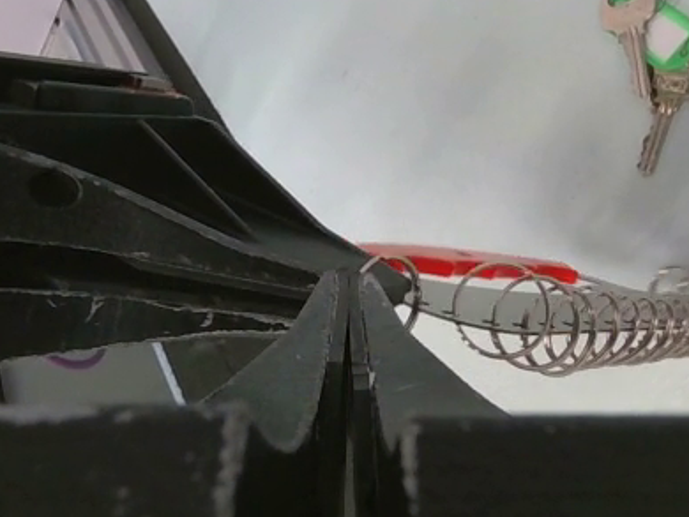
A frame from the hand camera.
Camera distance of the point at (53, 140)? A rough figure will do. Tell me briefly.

Around 0.15 metres.

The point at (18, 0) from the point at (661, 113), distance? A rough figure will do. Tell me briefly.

It comes to 0.65 metres.

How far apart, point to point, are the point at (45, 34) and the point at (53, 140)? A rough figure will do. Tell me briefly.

I'd say 0.66 metres.

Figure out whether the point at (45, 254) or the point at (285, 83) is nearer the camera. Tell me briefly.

The nearer one is the point at (45, 254).

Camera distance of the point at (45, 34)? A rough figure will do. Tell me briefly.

It's 0.73 metres away.

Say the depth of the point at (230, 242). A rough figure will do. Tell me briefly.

Approximately 0.15 metres.

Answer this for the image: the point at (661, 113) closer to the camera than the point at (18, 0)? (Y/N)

Y

